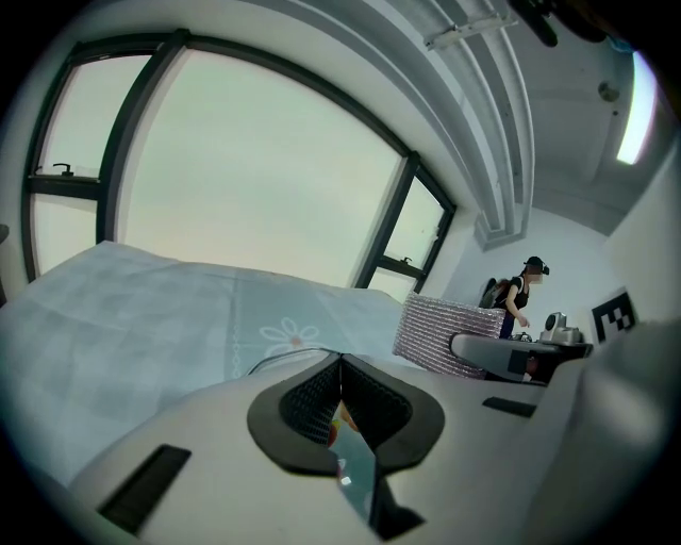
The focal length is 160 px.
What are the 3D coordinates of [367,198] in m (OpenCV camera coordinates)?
(0.195, -0.552, 1.094)

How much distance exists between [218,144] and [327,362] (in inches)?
40.71

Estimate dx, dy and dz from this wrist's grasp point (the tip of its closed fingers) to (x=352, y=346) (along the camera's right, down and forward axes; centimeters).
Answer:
(2.2, 13.1, 27.7)

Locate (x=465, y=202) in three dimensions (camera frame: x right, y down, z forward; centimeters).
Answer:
(131.2, -75.4, 135.6)

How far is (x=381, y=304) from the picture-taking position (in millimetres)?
760

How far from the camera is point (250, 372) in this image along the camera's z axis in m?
0.21

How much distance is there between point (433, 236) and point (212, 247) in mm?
1972

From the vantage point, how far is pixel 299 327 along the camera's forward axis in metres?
0.38

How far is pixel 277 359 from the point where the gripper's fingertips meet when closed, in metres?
0.22

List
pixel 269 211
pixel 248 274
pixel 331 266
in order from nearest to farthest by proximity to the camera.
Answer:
pixel 248 274 → pixel 269 211 → pixel 331 266

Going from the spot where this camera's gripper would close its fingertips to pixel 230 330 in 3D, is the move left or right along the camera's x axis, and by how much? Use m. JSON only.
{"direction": "left", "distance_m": 0.229}

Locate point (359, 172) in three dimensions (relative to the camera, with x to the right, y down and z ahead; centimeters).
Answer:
(12.5, -69.3, 98.5)

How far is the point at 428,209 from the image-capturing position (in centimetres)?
141.8

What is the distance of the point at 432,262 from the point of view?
1682 mm

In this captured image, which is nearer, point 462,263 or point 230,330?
point 230,330

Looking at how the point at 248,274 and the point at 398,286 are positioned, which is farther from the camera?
the point at 398,286

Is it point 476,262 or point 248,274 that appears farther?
point 476,262

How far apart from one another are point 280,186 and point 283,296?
0.65 meters

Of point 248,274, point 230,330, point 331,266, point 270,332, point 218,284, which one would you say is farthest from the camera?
point 331,266

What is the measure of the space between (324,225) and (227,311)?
2.698 feet

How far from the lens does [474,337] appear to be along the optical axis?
121mm

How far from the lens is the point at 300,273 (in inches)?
42.16

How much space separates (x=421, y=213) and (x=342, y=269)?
96.1 cm

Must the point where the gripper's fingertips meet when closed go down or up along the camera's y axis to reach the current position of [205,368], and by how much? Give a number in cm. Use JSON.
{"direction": "down", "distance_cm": 9.1}

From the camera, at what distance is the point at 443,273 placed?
1.58 m

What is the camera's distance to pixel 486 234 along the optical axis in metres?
1.77

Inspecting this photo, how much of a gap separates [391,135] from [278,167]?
830mm
